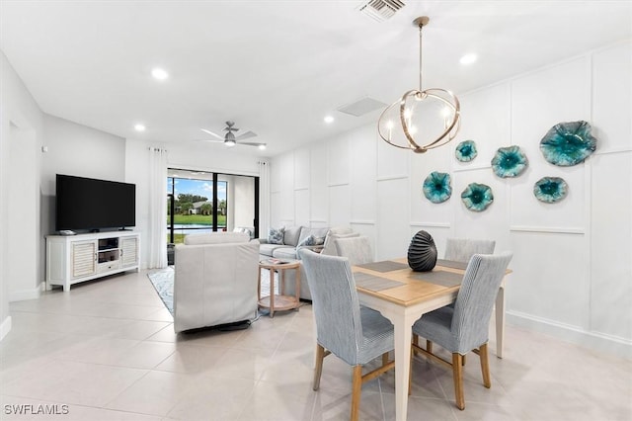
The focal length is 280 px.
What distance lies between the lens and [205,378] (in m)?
2.06

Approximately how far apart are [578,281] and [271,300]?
124 inches

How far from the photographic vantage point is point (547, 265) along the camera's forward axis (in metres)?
2.88

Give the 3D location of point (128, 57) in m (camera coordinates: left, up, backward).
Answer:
(1.85, 1.51, -2.75)

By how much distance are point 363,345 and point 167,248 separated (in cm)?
600

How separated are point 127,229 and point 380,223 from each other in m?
5.04

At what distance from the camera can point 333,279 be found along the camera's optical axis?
1.56 metres

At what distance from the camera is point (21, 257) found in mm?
3828

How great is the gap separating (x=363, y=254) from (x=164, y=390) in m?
2.03

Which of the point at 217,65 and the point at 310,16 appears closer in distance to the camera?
the point at 310,16

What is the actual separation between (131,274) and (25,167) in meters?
2.48

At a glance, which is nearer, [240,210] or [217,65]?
[217,65]

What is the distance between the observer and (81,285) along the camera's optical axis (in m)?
4.62

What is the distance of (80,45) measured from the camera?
8.45ft

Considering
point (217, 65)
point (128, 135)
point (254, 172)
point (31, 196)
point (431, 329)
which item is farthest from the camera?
point (254, 172)

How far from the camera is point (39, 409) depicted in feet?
5.70

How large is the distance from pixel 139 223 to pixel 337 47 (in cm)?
542

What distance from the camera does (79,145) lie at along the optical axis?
4887 mm

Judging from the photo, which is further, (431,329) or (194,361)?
(194,361)

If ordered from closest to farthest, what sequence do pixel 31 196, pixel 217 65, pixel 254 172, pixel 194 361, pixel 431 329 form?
pixel 431 329
pixel 194 361
pixel 217 65
pixel 31 196
pixel 254 172

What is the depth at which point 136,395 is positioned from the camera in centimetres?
187

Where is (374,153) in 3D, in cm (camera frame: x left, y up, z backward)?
(-99, 96, -471)

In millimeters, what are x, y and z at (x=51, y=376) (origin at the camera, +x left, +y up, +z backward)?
(1965, -1231, -2076)
